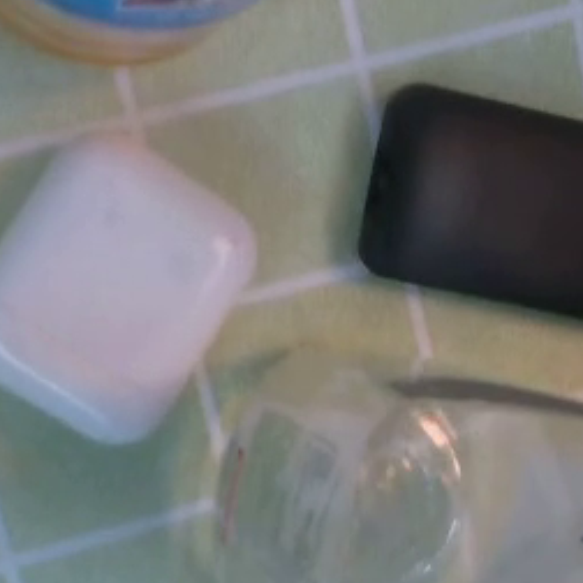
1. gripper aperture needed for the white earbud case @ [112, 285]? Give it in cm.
4.3
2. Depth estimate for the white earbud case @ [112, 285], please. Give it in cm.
26.1
